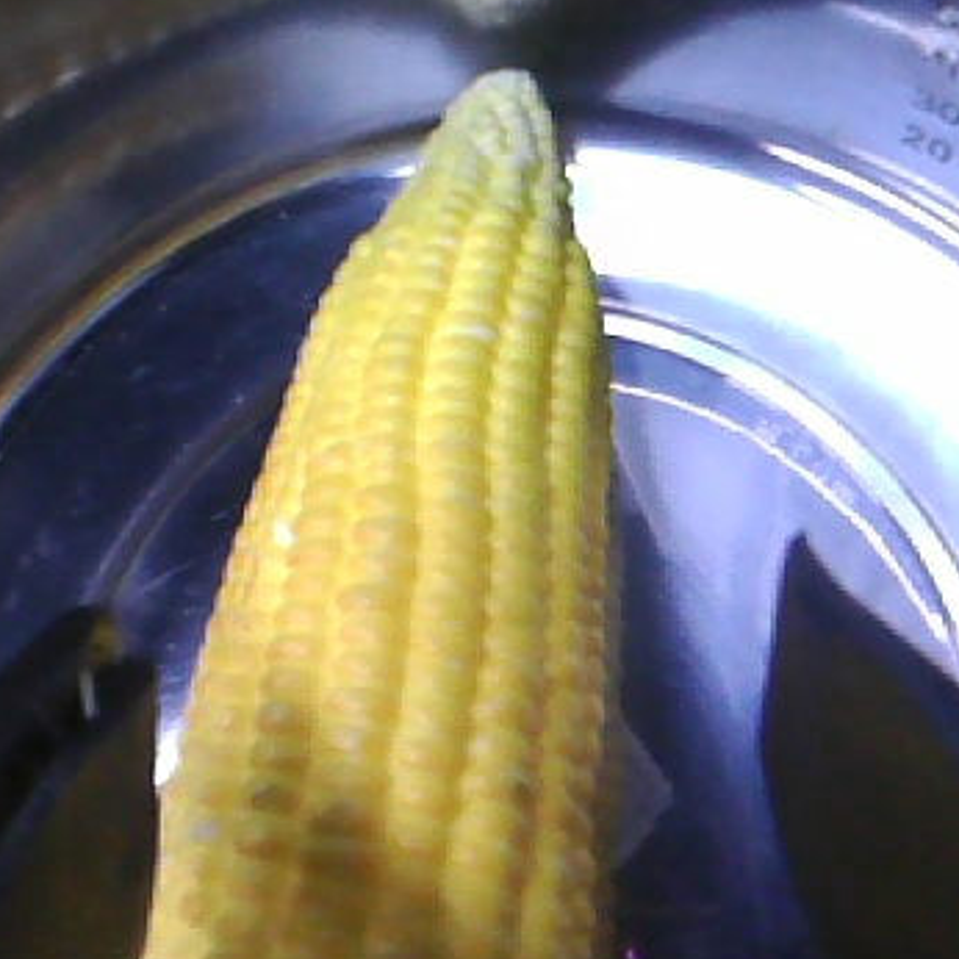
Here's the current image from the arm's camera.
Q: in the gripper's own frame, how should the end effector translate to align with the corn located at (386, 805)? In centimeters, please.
left by 0.7, then down by 2.0
